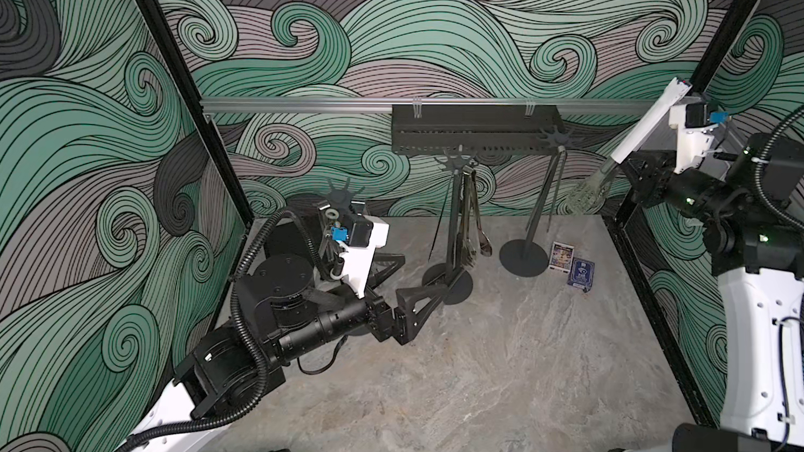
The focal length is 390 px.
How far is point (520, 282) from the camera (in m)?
1.086
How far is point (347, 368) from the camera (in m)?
0.935
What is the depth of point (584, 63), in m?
0.911
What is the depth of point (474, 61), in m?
0.909
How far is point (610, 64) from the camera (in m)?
0.918
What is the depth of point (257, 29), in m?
0.846
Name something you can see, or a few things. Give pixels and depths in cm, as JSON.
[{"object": "black tipped locking tongs", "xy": [469, 178], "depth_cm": 75.0}, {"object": "blue playing card box", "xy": [580, 274], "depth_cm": 107.7}]
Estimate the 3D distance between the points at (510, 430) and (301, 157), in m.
0.883
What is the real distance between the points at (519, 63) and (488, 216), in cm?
47.3
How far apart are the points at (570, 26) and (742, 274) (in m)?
0.670
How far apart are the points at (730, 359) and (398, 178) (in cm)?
90.8
